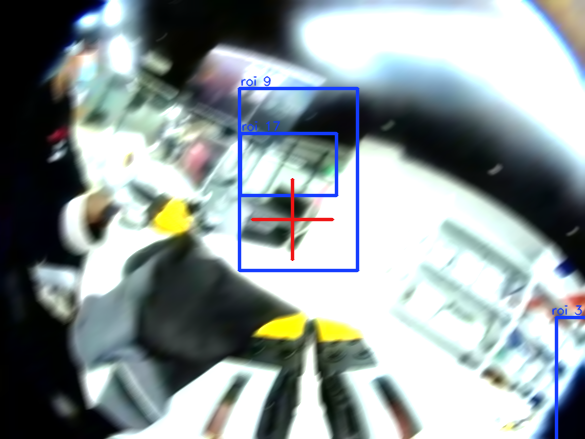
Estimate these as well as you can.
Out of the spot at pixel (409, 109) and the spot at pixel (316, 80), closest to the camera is the spot at pixel (316, 80).
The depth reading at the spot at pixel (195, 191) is 63.9cm.
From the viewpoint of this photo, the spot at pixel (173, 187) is 58.6cm away.
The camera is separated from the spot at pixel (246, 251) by 82.6cm.
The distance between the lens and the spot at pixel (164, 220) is 20.7cm.
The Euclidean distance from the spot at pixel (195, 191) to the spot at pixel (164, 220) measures 50.6cm.
